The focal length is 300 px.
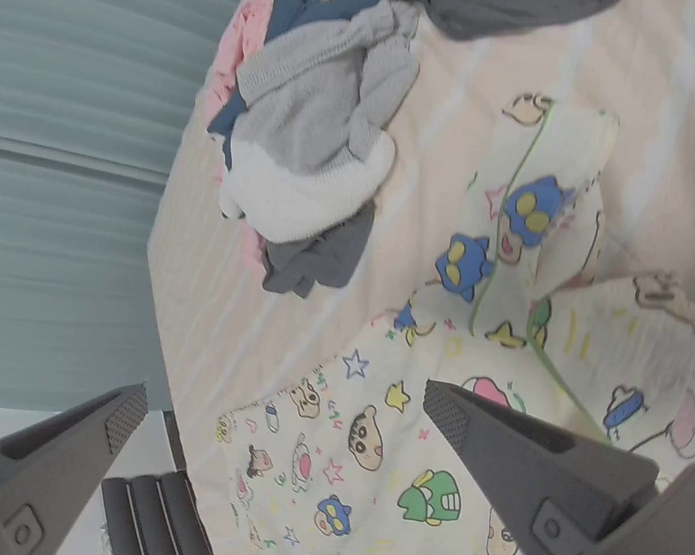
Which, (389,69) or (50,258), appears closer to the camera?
(389,69)

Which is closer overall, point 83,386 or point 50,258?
point 50,258

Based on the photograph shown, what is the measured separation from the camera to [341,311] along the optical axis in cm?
28.0

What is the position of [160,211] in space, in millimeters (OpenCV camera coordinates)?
(-668, -230, 912)

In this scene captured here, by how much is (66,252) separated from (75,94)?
68.6 cm

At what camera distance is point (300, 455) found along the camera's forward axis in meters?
0.288

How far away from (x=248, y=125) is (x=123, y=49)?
103.4 cm

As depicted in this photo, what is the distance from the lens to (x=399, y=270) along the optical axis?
0.780ft

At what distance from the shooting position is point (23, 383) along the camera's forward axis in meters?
1.001

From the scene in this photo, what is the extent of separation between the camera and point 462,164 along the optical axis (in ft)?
0.679

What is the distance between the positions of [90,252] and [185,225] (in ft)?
2.599

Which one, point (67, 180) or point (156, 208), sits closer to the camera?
point (67, 180)

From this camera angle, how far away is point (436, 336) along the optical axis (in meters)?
0.209

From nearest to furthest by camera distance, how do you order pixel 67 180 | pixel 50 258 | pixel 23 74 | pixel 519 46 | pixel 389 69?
pixel 519 46, pixel 389 69, pixel 23 74, pixel 67 180, pixel 50 258

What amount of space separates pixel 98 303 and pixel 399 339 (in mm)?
1545

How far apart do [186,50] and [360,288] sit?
1.191m

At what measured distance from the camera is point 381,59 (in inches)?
9.05

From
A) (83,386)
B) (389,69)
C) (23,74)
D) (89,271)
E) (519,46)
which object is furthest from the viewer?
(83,386)

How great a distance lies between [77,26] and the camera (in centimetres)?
51.1

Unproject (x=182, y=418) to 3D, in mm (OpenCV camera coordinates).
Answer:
(-349, 327, 565)

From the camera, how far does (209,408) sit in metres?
0.462

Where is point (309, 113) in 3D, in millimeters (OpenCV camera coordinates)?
(-28, -141, 233)

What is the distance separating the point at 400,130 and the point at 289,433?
0.322 metres
